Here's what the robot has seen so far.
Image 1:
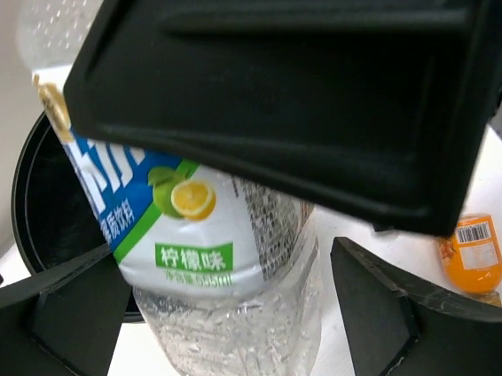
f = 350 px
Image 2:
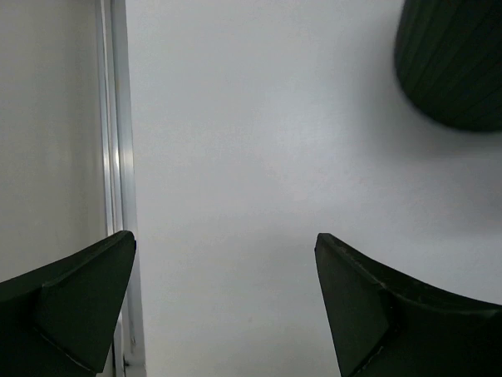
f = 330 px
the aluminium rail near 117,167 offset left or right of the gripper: 18.4 centimeters to the left.
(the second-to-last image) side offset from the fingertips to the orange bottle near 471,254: 26.5 centimeters to the right.
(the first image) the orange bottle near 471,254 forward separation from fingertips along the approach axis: 12.7 centimeters.
